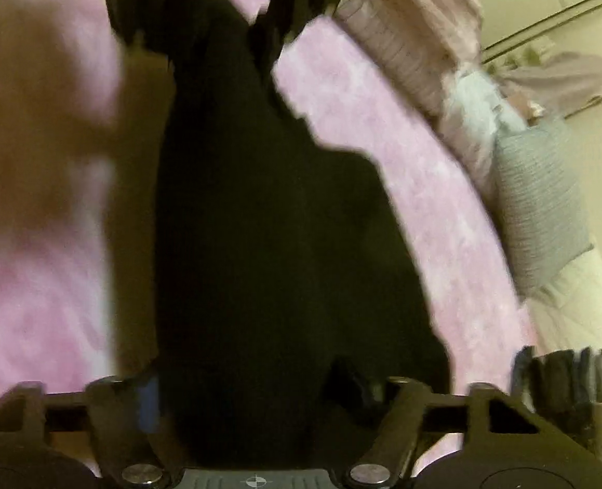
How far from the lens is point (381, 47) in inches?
22.45

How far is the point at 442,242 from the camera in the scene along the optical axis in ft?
1.659

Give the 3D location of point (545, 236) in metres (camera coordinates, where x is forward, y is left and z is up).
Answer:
(0.772, -0.562, 0.029)

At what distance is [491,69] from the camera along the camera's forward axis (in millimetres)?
1842

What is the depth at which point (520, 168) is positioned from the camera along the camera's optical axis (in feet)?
2.455

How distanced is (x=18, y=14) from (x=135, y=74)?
10.0 cm

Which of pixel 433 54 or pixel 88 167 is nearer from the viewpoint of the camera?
pixel 88 167

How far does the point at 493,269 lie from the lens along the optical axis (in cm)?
70.9

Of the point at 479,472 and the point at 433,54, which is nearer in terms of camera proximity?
the point at 479,472

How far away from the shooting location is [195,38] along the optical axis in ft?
0.267

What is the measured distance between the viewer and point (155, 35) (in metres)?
0.076

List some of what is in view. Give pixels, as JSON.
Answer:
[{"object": "black garment", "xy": [256, 232]}]

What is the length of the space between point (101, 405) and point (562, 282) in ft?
3.794

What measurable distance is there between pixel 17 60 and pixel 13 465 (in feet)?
0.750

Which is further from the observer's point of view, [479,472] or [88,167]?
[88,167]

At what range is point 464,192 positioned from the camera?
0.730 meters

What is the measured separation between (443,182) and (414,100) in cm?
16.0

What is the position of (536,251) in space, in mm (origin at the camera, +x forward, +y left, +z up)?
(791, -546, -5)
